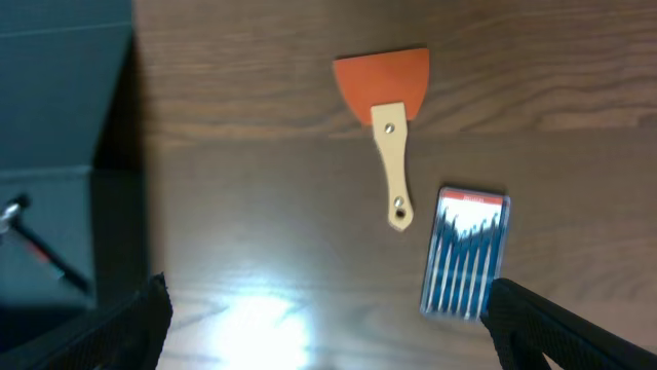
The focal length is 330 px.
How much does the wrist need to advance for the fingertips to be even with the beige tool handle at [388, 113]? Give it in cm. Roughly is fine. Return JSON.
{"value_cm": 26}
What lateral offset separates the beige tool handle at [388, 113] from the gripper's fingertips? Give it in cm. Roughly is fine. Return JSON. Positive means right.
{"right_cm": 6}
